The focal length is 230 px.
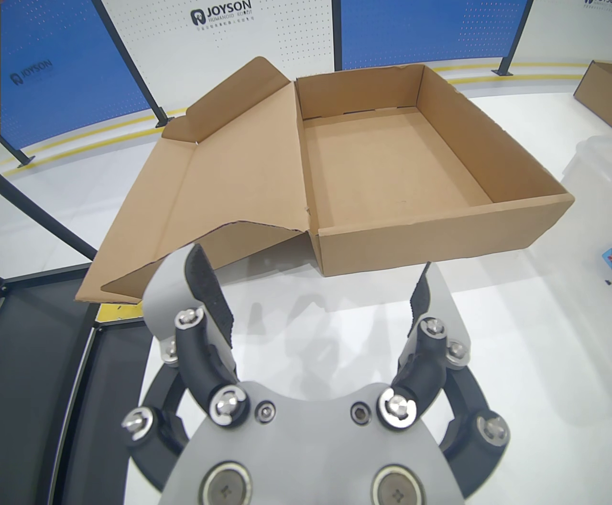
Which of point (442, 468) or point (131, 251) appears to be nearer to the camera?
point (442, 468)

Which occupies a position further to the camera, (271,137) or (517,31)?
(517,31)

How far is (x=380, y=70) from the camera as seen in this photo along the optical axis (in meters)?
0.35

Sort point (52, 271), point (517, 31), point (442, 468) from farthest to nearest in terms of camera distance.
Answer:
point (517, 31), point (52, 271), point (442, 468)

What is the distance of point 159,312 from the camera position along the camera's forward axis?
0.279ft

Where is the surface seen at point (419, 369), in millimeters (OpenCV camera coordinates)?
(36, 37, 71)

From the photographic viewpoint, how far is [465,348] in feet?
0.26

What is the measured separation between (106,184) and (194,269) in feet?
6.07

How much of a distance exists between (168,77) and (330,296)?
2169 millimetres

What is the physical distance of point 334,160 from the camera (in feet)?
1.10

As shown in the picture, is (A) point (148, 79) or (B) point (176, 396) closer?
(B) point (176, 396)

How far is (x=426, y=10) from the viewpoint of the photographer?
1.42 metres

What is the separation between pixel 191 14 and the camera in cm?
132.3

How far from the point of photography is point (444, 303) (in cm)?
9.3

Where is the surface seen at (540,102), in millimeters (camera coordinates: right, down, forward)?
(440, -283, 378)

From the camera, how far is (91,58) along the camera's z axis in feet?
4.52

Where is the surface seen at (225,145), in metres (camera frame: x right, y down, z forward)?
(-0.124, -0.169, 0.352)

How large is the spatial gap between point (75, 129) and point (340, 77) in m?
2.57

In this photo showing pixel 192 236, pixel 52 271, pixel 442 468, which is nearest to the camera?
pixel 442 468

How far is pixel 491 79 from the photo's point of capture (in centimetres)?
167.7

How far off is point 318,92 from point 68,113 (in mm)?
2435

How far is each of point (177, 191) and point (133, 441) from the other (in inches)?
14.25

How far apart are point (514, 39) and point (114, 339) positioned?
3056 millimetres
